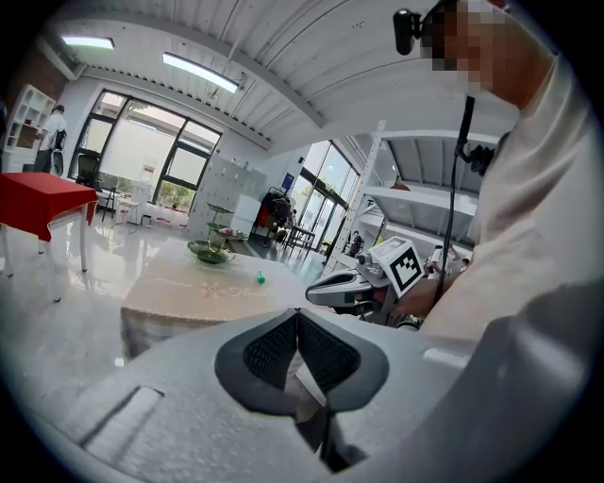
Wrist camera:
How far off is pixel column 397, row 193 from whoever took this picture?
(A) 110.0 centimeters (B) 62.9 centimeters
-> (B)
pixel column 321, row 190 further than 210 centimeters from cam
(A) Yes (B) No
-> (A)
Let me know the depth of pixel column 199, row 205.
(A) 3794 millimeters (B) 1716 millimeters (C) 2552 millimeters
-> (C)
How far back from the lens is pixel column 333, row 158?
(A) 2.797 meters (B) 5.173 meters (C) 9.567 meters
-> (B)
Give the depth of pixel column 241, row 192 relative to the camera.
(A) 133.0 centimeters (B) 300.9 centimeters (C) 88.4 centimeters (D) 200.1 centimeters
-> (B)
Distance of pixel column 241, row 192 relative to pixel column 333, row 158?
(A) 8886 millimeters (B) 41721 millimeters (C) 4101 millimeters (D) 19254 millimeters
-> (C)
